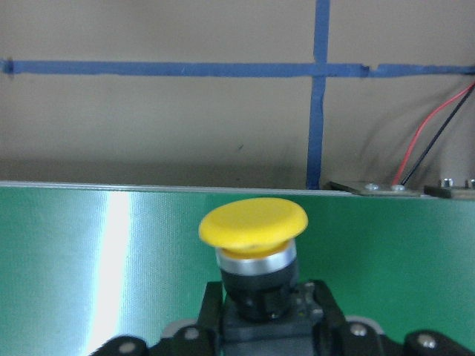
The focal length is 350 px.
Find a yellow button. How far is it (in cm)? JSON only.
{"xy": [249, 228], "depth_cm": 13.0}
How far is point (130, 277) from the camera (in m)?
0.20
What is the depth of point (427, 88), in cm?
24.8
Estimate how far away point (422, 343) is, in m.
0.10
